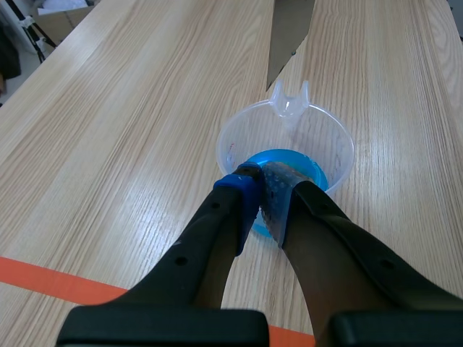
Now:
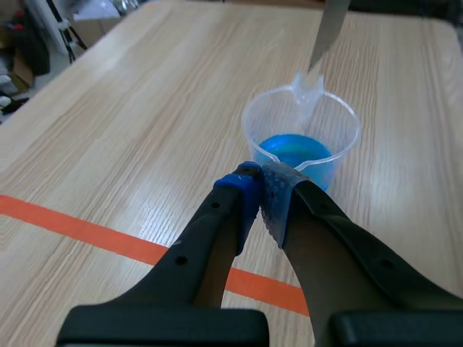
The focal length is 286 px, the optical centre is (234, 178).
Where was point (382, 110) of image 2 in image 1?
[375, 105]
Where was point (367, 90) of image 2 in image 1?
[356, 82]
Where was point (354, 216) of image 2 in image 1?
hidden
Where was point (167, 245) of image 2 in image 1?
hidden
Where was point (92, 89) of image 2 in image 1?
[54, 106]
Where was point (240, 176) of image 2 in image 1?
on the gripper
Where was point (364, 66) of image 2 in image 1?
[351, 53]
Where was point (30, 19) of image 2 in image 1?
out of view
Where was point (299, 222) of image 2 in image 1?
on the gripper
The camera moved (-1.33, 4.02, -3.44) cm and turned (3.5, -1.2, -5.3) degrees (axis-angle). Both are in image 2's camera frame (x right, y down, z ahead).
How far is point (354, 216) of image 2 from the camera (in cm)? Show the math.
Same point in image 1: hidden, so can't triangulate
Depth ≈ 27.6 cm
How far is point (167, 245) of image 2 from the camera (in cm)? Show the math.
Same point in image 1: hidden, so can't triangulate
Depth ≈ 26.5 cm
